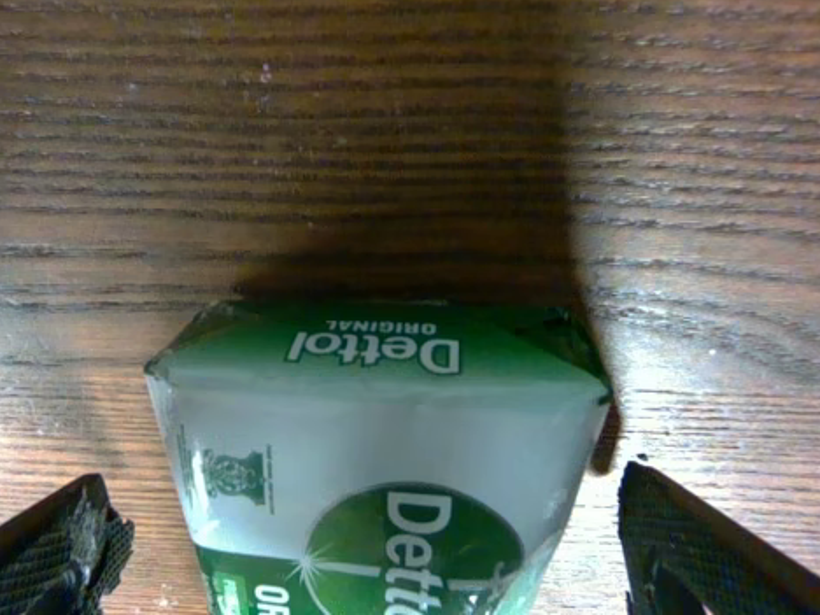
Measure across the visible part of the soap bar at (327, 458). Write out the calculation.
True size: about 5.1 cm
Endpoints: (169, 458), (587, 458)
Size in the image = 587 - 169 = 418 px
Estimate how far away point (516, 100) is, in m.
0.08
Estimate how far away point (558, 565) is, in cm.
11.5
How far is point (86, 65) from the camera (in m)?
0.08
